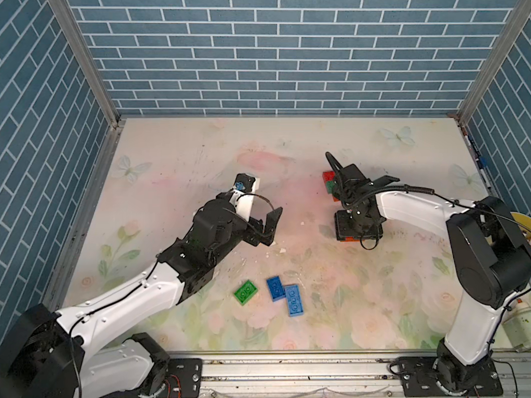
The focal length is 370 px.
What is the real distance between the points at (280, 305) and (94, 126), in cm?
79.4
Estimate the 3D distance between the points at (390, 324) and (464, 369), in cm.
20.1
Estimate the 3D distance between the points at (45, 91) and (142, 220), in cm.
40.3
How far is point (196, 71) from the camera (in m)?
1.132
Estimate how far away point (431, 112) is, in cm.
127.1
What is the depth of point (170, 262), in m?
0.602
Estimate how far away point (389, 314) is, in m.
0.842
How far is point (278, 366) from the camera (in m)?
0.776
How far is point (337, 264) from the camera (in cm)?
91.4
